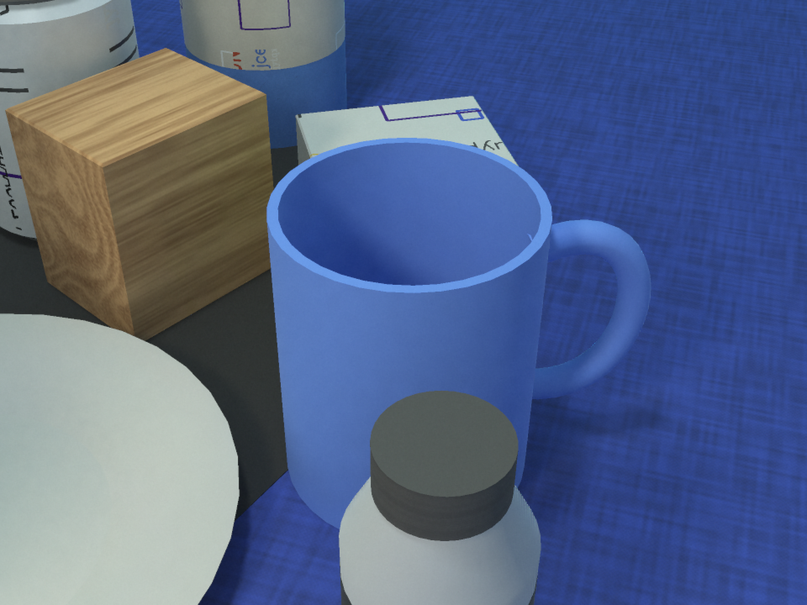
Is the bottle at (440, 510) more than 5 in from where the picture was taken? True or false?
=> true
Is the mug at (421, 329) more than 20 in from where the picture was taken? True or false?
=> false
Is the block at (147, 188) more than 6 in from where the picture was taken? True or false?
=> true
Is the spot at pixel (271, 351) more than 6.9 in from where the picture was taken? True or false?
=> true
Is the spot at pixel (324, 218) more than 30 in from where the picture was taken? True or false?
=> false
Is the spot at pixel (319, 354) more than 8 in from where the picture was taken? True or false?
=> true
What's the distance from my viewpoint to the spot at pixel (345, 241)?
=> Maybe 12.9 in.
